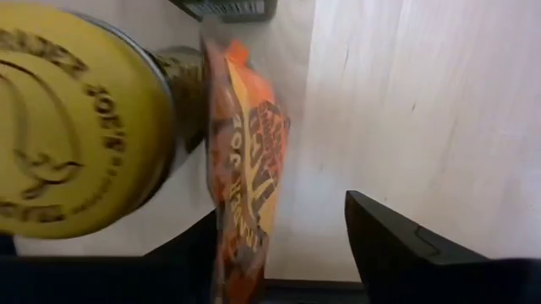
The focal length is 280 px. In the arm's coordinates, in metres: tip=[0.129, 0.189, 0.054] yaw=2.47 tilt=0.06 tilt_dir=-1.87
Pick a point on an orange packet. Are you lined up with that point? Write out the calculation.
Orange packet: pixel (245, 169)
Where the gripper would land: (291, 153)
Offset right in the image ≈ -0.016 m
Offset up in the image ≈ 0.024 m, after correcting for the viewing angle (in raw pixels, the point is below the landing spot)
Image right, in the arm's axes = (cos(yaw), sin(yaw)) = (cos(2.47), sin(2.47)) = (-0.783, 0.622)
Image up, in the arm's axes = (-sin(yaw), cos(yaw)) = (-0.622, -0.783)
Move = offset right × image right + offset up × image up = -0.016 × (-0.783, 0.622) + 0.024 × (-0.622, -0.783) = (-0.002, -0.029) m
Goal = tip + move = (0.129, 0.189) + (-0.002, -0.029) = (0.127, 0.160) m
Distance to move = √((-0.002)² + (-0.029)²) = 0.029 m
Lined up (within 0.02 m)? 0.029 ≥ 0.02, so no
